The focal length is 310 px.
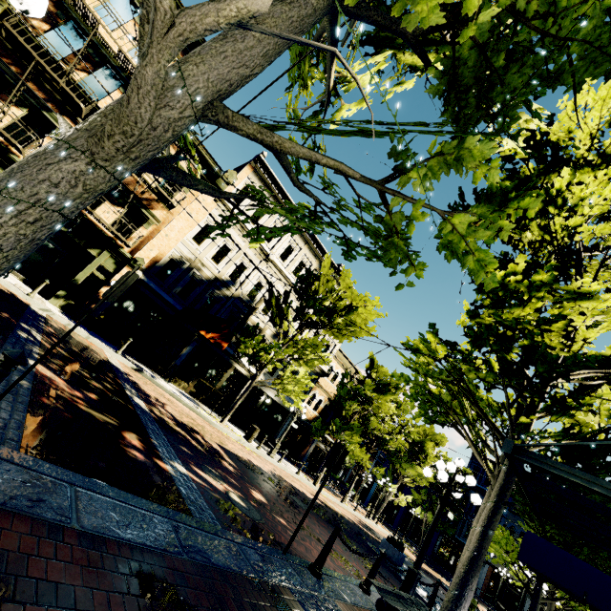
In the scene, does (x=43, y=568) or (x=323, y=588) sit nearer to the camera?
(x=43, y=568)

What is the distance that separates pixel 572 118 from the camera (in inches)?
385

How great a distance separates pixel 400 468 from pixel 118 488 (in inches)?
1153

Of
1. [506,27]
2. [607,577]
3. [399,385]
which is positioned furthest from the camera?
[399,385]

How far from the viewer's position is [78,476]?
10.7 feet

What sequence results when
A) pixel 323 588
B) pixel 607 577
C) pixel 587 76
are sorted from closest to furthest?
pixel 587 76, pixel 323 588, pixel 607 577

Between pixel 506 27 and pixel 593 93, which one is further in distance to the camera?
pixel 593 93

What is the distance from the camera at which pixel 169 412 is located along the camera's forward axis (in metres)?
10.6

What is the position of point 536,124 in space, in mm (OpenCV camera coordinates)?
(3443, -2702, 4562)

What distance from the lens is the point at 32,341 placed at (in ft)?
24.1

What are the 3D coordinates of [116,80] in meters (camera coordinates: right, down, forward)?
(-9.10, -10.86, 14.75)

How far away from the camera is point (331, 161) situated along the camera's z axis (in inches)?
81.7

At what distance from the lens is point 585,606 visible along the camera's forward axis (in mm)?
11539

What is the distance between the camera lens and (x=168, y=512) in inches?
152

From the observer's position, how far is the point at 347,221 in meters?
2.87

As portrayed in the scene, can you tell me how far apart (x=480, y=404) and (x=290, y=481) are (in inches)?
440

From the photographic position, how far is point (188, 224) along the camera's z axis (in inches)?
699

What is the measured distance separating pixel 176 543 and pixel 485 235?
14.3ft

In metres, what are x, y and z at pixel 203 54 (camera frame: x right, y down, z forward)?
(-0.58, -1.42, 1.74)

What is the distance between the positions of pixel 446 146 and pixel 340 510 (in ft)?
71.7

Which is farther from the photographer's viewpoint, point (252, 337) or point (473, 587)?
point (252, 337)

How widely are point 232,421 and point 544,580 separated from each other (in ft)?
57.3

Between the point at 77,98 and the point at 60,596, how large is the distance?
1814 centimetres
